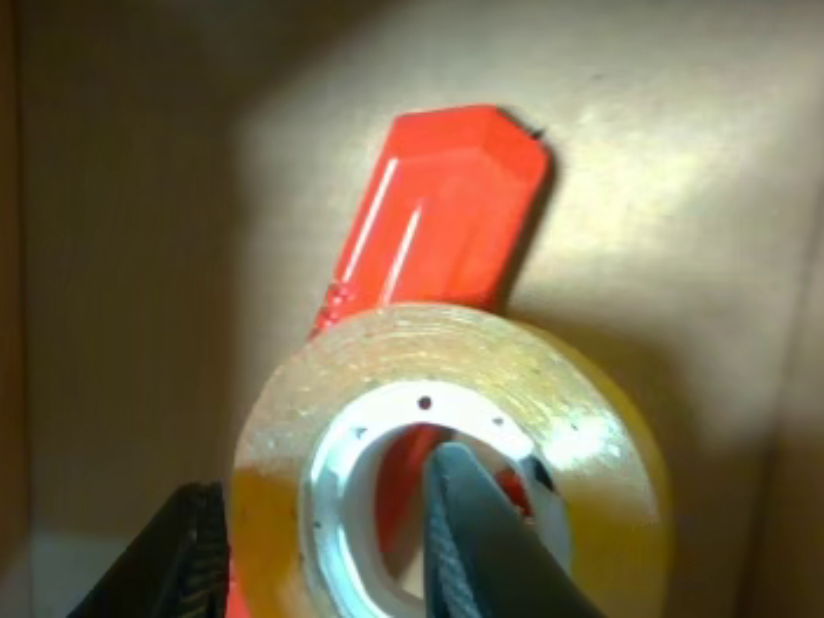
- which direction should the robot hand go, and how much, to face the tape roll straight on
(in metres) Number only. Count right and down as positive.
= 0.013, -0.016
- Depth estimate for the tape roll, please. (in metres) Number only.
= 0.102
